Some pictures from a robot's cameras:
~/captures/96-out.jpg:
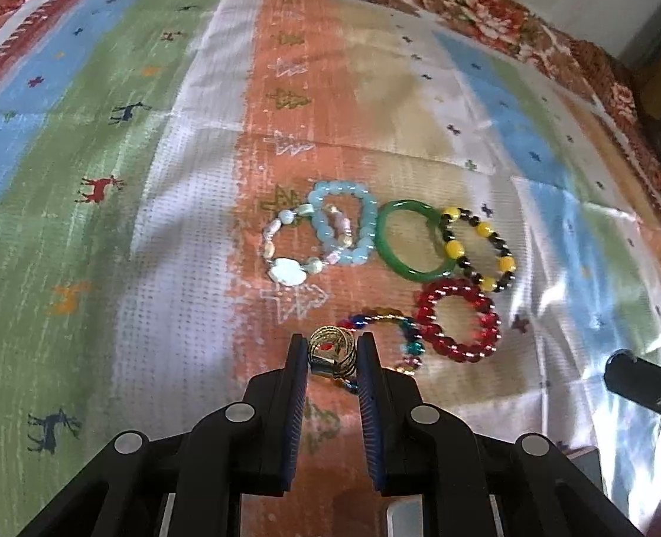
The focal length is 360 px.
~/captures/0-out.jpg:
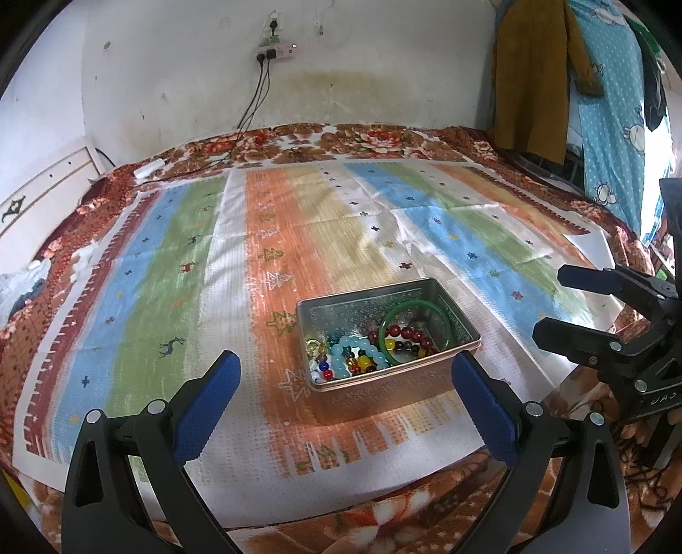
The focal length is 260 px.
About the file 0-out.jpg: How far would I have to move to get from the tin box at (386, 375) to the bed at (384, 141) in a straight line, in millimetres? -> 1043
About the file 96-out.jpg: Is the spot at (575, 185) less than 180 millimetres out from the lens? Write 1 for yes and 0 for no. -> 0
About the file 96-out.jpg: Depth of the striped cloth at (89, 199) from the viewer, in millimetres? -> 204
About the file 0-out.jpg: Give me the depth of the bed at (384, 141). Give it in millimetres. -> 976
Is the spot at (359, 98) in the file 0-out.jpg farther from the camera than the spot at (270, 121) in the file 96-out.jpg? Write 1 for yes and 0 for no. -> 1
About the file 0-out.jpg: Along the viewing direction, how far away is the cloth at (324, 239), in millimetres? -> 435
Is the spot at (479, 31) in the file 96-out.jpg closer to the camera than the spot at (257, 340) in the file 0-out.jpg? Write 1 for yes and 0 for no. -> 0
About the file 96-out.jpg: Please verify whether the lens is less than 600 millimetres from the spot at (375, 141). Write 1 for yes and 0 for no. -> 1
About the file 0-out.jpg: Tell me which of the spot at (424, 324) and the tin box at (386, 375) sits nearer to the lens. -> tin box at (386, 375)
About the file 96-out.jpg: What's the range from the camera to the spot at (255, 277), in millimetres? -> 220
